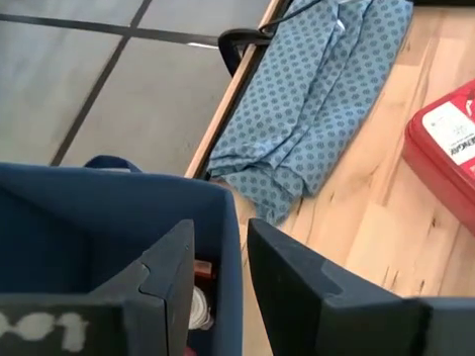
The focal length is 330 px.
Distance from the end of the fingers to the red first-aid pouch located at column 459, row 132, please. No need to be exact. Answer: 358 mm.
